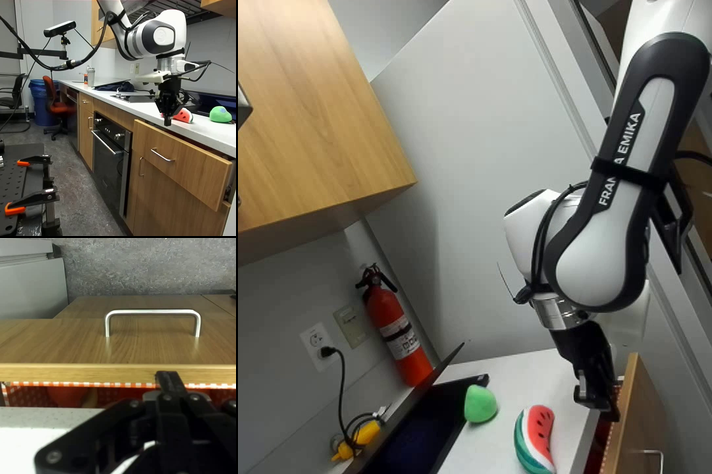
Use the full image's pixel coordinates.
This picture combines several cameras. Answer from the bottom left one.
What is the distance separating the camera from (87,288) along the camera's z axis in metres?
1.00

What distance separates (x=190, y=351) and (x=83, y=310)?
1.630ft

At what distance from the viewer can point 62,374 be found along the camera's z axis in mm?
214

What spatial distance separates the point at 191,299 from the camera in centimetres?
78.7

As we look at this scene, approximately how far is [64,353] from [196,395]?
0.14 m

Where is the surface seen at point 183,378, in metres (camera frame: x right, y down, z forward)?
(0.057, 0.020, 0.209)

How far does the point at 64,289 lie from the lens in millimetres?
952

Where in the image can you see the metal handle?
[153,312]

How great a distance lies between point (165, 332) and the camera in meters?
0.28

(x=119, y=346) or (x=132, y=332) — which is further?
(x=132, y=332)

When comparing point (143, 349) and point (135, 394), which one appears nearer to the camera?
point (143, 349)

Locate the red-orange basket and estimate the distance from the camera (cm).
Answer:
(42, 384), 22.4 cm

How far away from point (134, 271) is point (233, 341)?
0.78 metres

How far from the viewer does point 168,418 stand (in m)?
0.10

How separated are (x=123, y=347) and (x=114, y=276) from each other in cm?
79.4

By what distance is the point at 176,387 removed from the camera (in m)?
0.14

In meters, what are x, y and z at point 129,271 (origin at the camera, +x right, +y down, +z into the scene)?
(0.047, -0.340, 0.960)

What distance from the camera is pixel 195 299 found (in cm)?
78.6

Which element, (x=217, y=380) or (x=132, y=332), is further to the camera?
(x=132, y=332)
